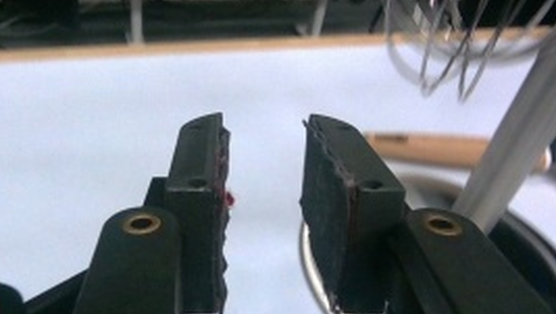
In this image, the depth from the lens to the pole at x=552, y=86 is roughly 0.174 m.
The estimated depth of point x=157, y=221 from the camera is 0.071 m.
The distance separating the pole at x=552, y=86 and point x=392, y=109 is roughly 0.198 m.
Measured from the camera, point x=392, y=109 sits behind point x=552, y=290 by 0.127 m.
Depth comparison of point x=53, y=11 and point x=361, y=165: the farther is point x=53, y=11.
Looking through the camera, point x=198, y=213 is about 0.077 m away.
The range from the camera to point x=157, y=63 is 0.368 m.
